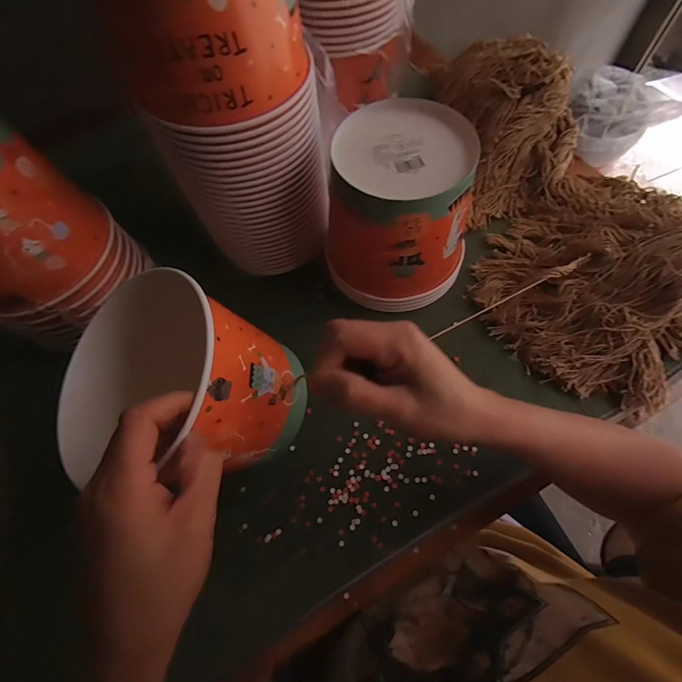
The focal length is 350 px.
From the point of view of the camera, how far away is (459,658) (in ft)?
0.732

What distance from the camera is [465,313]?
41.6cm

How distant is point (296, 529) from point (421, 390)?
220mm

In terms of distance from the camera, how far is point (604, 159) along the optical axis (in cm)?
101.9

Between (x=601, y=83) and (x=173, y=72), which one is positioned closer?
(x=173, y=72)

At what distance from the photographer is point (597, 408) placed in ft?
1.202

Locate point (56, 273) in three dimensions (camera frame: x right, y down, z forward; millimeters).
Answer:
(-273, -65, 340)

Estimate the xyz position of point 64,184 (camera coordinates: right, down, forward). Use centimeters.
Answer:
(-26.5, -15.0, 33.8)

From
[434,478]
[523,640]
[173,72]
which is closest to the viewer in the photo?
[523,640]

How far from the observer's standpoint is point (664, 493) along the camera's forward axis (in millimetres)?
254

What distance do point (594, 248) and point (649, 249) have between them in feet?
0.152

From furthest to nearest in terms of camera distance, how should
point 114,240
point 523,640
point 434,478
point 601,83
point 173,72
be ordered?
point 601,83, point 114,240, point 434,478, point 173,72, point 523,640

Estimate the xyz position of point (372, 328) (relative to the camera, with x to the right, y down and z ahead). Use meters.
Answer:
(0.018, -0.007, 0.205)

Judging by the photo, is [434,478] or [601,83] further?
[601,83]

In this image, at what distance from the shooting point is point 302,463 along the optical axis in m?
0.363

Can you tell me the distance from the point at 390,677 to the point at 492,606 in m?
0.084

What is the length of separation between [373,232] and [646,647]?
1.072ft

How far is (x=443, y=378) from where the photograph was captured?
0.212m

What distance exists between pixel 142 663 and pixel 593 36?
5.559 feet

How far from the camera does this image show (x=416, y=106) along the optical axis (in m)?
0.342

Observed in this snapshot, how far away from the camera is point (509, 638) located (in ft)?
0.705

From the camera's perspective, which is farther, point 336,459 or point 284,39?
point 336,459

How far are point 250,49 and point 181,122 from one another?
0.077 metres
